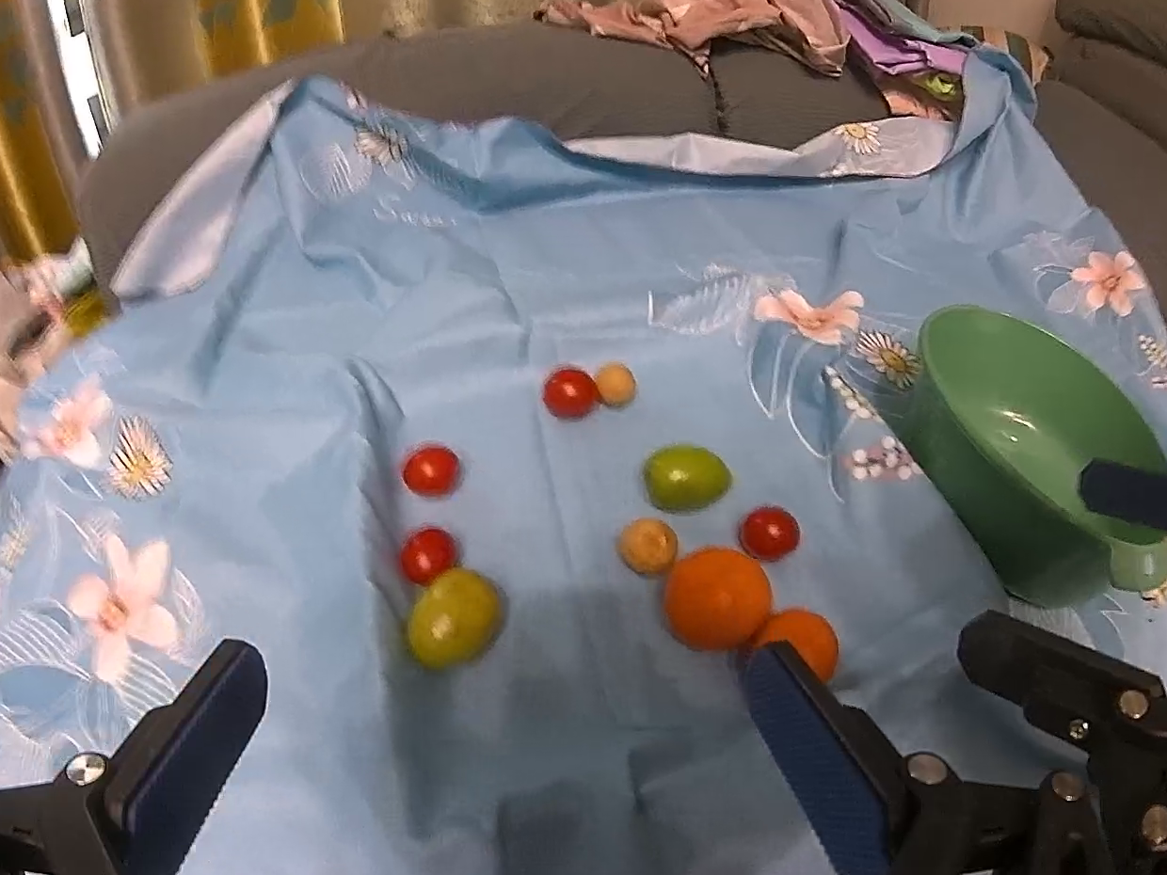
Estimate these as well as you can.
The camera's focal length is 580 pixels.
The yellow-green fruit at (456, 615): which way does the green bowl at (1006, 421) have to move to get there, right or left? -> left
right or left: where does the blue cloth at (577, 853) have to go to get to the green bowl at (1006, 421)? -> right
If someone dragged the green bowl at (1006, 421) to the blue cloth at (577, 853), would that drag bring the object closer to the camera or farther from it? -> closer
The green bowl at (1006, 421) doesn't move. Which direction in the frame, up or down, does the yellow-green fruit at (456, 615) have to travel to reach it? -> up
